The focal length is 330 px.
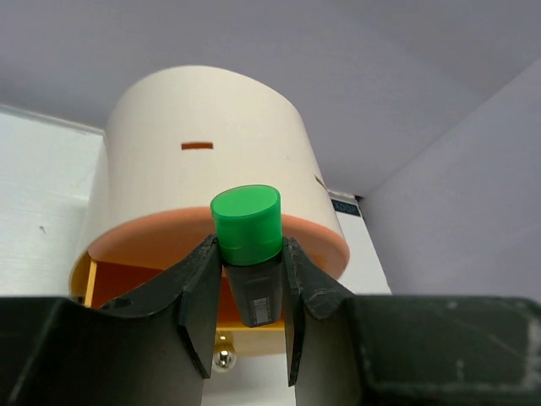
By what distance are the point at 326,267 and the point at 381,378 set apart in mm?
264

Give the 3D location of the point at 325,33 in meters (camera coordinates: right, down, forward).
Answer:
(0.087, -0.245, 0.467)

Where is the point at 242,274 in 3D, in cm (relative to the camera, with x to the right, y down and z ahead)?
(-0.9, 2.9, 14.0)

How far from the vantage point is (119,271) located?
23.1cm

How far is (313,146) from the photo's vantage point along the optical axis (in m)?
0.650

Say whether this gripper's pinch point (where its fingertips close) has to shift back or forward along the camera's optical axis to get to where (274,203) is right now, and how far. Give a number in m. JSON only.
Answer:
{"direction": "back", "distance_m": 0.025}

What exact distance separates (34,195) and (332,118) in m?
0.473

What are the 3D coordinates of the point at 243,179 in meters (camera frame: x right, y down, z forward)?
(-0.014, -0.019, 0.232)

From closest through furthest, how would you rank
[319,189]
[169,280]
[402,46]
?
1. [169,280]
2. [319,189]
3. [402,46]

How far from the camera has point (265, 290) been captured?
150 mm

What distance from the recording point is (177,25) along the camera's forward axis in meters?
0.430

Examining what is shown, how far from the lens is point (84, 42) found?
0.431 m

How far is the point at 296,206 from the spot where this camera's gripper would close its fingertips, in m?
0.097

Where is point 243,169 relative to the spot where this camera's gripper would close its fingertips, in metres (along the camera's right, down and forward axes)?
(-0.009, -0.043, 0.089)

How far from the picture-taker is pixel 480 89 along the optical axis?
1.940 feet

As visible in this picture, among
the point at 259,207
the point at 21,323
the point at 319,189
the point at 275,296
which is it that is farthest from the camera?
the point at 319,189

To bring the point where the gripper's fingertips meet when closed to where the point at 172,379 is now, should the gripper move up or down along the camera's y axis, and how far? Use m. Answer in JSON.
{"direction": "down", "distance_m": 0.021}

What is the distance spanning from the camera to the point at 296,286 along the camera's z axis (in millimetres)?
88

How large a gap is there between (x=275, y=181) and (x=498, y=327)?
21.6 cm

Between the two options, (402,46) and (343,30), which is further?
(402,46)

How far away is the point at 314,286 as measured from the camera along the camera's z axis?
8.8 cm

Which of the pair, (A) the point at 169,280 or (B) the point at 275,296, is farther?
(B) the point at 275,296

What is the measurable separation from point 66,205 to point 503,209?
0.669 metres

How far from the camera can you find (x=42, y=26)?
16.16 inches

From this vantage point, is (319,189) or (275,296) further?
(319,189)

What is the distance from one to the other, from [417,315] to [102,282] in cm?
23.0
